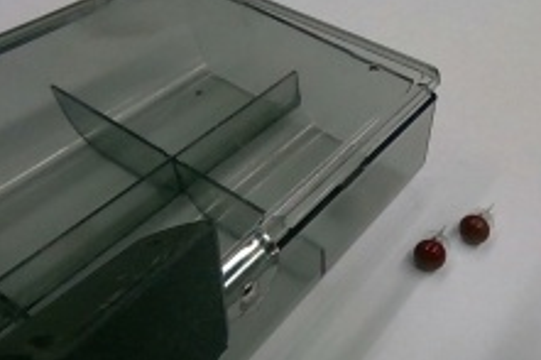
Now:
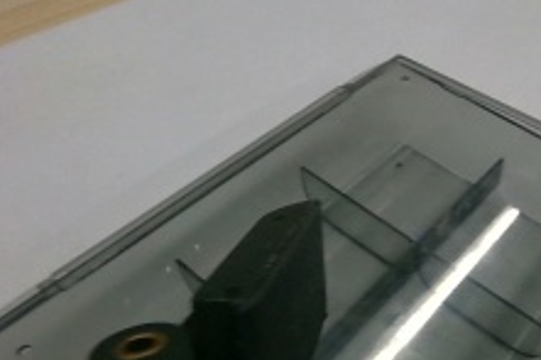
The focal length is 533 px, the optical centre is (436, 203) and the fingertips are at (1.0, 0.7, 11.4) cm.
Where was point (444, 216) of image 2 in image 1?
[213, 130]
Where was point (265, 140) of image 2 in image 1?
out of view
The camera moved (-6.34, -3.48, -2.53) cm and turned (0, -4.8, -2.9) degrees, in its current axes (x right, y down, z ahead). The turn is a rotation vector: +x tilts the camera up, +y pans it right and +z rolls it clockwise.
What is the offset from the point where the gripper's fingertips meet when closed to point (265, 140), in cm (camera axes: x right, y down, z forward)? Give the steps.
Same point in image 1: out of view, so can't triangulate
Depth ~ 19.9 cm
Right of the camera = (x - centre x) * depth / focal length = (265 - 436) * 19.9 / 533 = -6.4 cm
Down from the camera = (y - centre y) * depth / focal length = (140 - 203) * 19.9 / 533 = -2.4 cm
Offset = (right, down, depth) - fingertips = (-6.4, -2.4, 19.9) - (1.0, 0.7, 11.4) = (-7.4, -3.1, 8.5) cm
Between the fingers? no
